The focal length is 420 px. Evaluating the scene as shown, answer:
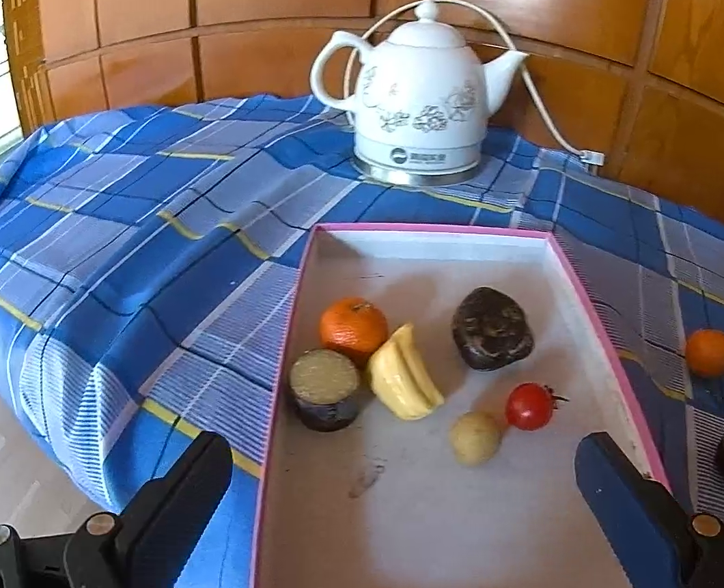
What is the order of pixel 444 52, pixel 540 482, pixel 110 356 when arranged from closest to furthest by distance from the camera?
pixel 540 482
pixel 110 356
pixel 444 52

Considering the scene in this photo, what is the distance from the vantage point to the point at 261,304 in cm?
29.5

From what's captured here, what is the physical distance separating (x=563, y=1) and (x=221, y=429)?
0.593 meters

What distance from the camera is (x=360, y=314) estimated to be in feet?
0.759

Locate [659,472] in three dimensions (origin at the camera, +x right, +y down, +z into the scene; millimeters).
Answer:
(143, 87, 152)

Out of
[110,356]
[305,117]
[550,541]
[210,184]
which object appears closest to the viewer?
[550,541]

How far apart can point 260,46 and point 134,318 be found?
23.36 inches

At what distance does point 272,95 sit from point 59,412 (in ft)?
2.083

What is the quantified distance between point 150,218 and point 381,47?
0.948ft

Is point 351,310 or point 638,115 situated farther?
point 638,115

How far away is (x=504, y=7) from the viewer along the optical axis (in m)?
0.442

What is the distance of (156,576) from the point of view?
0.209 feet

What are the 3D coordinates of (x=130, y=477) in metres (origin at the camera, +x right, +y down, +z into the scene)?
(-0.136, 0.102, 0.198)

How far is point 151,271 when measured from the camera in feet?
1.060

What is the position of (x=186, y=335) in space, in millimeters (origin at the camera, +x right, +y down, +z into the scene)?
(-121, 27, 268)

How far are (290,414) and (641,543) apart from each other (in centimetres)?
17.8

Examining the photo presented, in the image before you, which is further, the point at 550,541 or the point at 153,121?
the point at 153,121

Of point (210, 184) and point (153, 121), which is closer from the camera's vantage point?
point (210, 184)

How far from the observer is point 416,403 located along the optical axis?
0.206 m

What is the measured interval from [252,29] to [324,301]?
0.603m

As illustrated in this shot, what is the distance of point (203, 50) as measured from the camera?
0.678 metres

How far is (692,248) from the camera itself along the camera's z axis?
367 millimetres

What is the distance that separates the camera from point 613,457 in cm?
8.6
